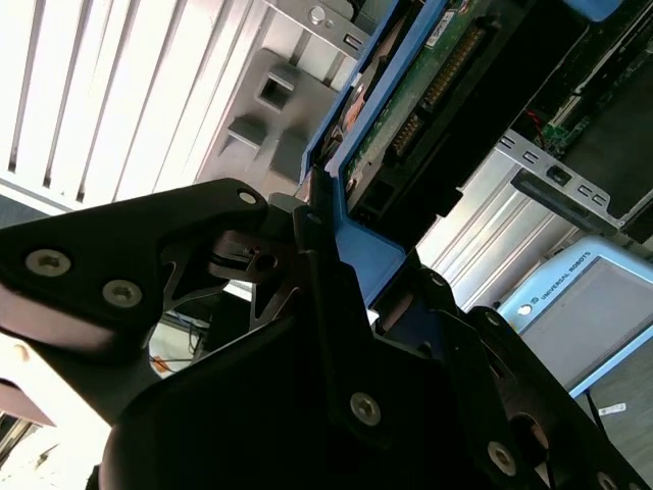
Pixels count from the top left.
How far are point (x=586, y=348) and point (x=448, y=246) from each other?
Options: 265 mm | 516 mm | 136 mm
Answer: 265 mm
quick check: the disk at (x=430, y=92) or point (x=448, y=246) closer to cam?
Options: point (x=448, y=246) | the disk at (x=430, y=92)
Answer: the disk at (x=430, y=92)
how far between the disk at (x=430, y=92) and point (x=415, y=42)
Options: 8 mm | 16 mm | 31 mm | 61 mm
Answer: 31 mm
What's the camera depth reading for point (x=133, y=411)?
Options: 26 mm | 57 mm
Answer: 57 mm
